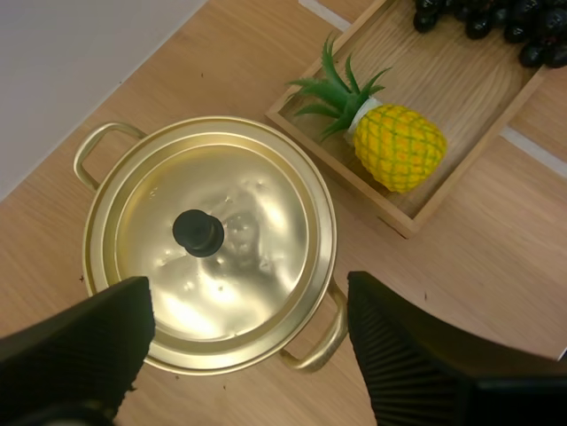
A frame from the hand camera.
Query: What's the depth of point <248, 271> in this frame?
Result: Approximately 8.6 inches.
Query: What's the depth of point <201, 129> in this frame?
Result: Approximately 9.5 inches.
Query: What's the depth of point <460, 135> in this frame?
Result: Approximately 11.7 inches.
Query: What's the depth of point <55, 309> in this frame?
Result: Approximately 11.7 inches.
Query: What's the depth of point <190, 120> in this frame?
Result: Approximately 9.5 inches.
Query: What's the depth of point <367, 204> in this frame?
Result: Approximately 11.5 inches.
